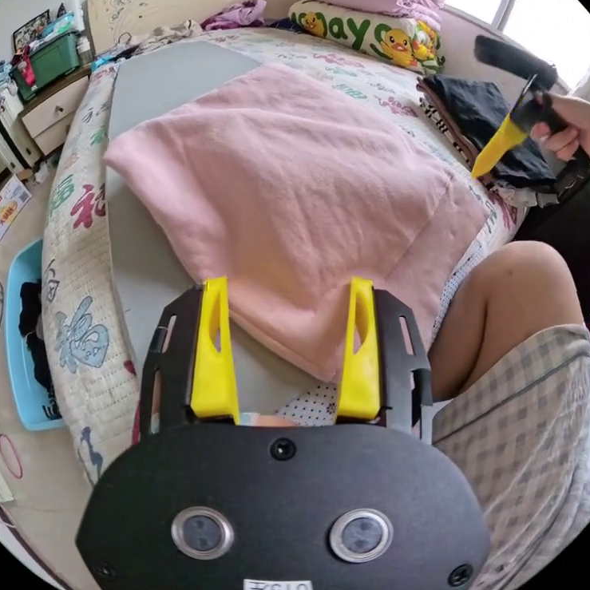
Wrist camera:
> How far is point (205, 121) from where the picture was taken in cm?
16.7 cm
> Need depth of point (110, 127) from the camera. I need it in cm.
27.5 cm
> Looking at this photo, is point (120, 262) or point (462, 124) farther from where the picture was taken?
Point (462, 124)
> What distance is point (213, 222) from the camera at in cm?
17.5 cm
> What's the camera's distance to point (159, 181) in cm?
16.5 cm
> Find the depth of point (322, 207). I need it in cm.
17.2 cm
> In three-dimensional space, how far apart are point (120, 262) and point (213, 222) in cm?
11.3 cm
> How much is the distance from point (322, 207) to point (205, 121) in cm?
14.7 cm
